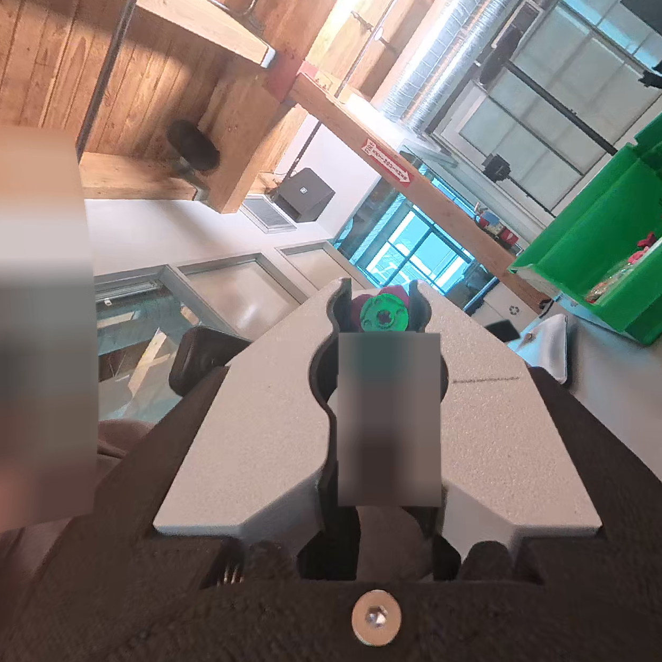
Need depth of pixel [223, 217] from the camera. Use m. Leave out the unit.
3.787

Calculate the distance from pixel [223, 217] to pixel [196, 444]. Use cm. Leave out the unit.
393.4

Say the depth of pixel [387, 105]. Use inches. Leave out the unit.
178.3

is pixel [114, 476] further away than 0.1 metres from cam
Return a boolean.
false

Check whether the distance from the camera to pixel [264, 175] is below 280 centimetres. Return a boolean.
false

